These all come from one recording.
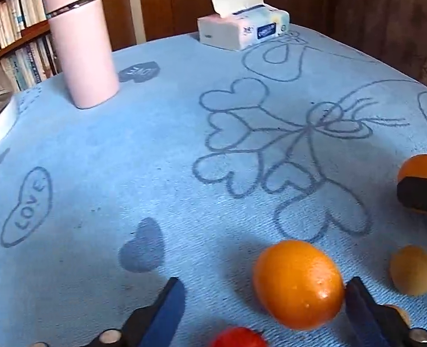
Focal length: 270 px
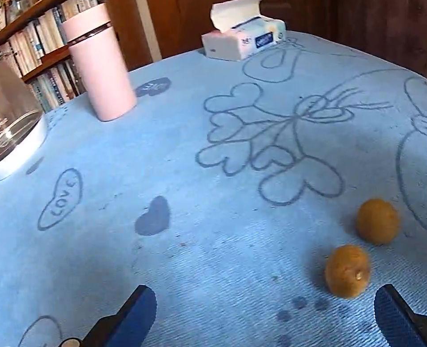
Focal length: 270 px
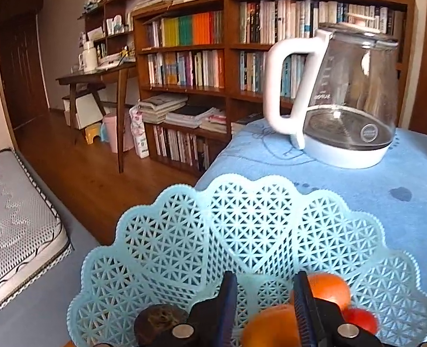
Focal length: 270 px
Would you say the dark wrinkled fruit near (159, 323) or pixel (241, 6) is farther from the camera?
pixel (241, 6)
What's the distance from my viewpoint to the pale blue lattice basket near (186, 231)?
20cm
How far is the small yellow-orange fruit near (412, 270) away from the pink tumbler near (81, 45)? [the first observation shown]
35cm
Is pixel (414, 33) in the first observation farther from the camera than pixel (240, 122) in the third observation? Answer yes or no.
no
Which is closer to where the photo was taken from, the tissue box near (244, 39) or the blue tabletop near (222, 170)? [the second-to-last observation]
the blue tabletop
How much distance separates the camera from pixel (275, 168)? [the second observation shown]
21cm
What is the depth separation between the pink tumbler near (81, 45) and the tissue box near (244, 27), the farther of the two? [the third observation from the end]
10cm
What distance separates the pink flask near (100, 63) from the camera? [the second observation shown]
32cm
